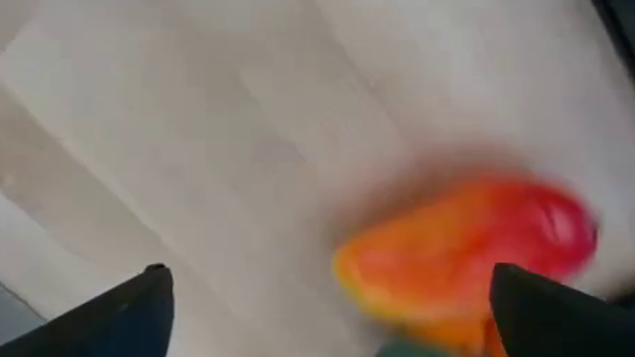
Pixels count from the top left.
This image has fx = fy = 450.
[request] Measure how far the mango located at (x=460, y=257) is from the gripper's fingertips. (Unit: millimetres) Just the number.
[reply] 129
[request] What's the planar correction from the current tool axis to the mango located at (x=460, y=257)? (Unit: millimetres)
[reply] right: 71, then down: 42
